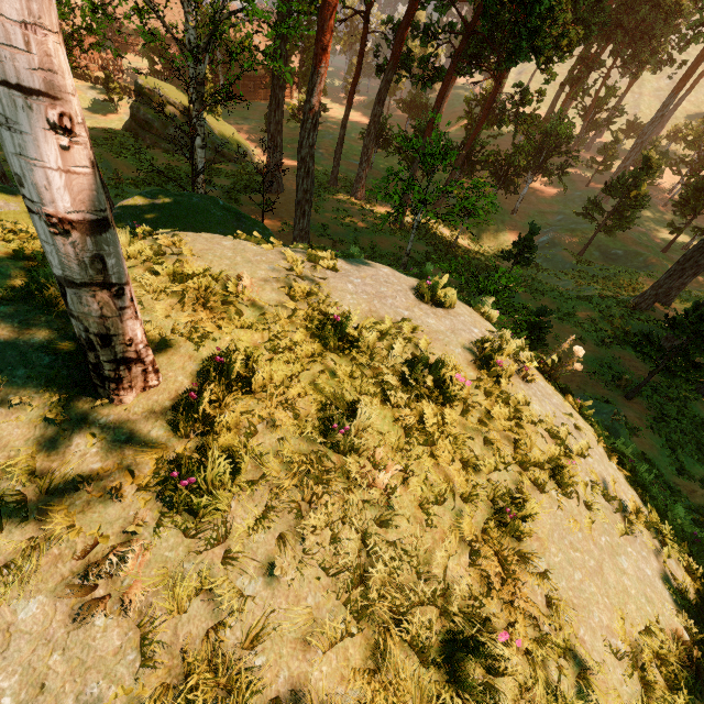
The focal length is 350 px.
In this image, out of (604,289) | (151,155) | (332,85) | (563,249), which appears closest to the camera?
(604,289)

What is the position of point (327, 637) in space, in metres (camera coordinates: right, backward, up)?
(-0.17, -2.39, -1.94)

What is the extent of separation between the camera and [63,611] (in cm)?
212

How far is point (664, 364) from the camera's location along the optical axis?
15117 mm

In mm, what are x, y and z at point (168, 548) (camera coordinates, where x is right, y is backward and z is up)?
(-1275, -2451, -1367)

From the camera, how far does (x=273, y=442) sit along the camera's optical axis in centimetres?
317

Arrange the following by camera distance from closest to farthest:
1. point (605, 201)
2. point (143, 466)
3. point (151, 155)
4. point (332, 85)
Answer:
point (143, 466) < point (151, 155) < point (605, 201) < point (332, 85)

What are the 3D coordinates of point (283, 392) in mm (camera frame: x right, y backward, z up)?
(-695, -3557, -406)

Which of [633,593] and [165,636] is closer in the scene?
[165,636]

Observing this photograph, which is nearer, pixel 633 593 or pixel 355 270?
pixel 633 593

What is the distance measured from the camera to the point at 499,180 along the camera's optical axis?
34.4 m

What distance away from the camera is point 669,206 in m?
46.5

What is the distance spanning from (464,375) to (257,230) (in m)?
6.88

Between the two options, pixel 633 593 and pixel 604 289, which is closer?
pixel 633 593

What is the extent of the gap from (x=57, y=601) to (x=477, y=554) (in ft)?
9.92

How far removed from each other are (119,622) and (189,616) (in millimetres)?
400

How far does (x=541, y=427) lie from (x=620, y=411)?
13.7 metres

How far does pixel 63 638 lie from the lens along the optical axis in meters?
2.05

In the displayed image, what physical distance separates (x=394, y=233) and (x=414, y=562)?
25.1m

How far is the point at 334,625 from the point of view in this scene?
240 centimetres

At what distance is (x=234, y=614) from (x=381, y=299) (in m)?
3.97

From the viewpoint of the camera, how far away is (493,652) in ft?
8.27

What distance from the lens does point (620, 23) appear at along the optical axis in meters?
36.7
